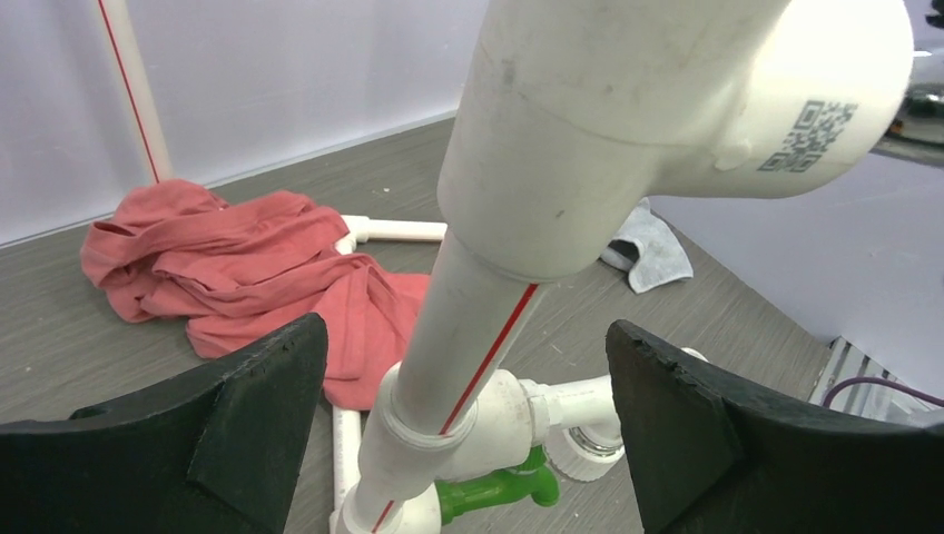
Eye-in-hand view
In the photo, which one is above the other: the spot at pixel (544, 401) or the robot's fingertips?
the robot's fingertips
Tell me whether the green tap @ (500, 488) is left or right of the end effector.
right
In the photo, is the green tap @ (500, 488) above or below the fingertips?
below
